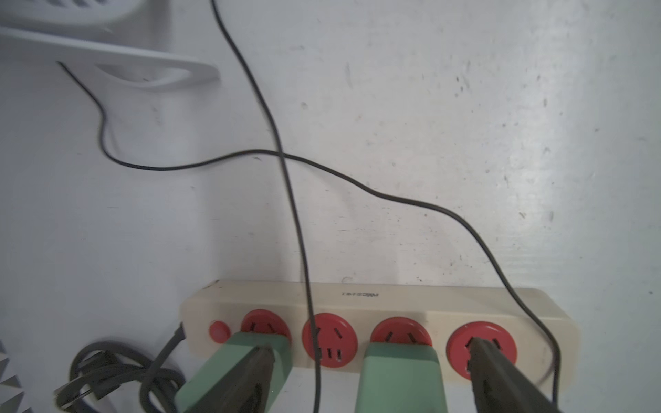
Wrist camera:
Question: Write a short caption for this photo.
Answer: A power strip with green blocks by it lies on a pale surface crossed by thin dark cables.

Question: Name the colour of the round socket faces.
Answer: The round socket faces are red.

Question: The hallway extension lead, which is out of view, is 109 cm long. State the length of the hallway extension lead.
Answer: 109 cm

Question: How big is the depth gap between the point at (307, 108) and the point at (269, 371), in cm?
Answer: about 5.3 cm

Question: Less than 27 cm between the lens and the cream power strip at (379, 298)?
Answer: yes

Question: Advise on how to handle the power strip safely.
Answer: Keep it dry and avoid pulling its cord.

